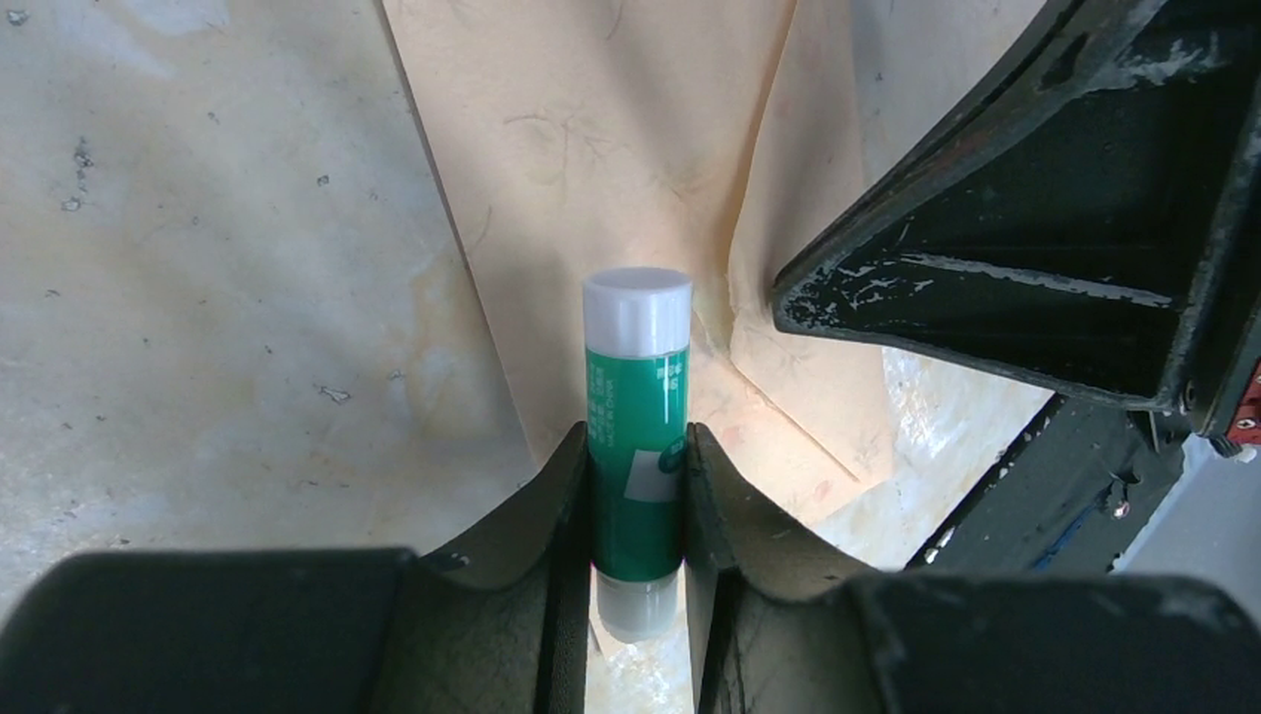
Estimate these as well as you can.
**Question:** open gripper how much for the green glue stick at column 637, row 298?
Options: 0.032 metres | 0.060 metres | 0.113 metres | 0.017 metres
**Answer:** 0.017 metres

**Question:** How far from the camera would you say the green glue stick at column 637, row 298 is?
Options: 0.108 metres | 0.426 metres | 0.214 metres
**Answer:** 0.108 metres

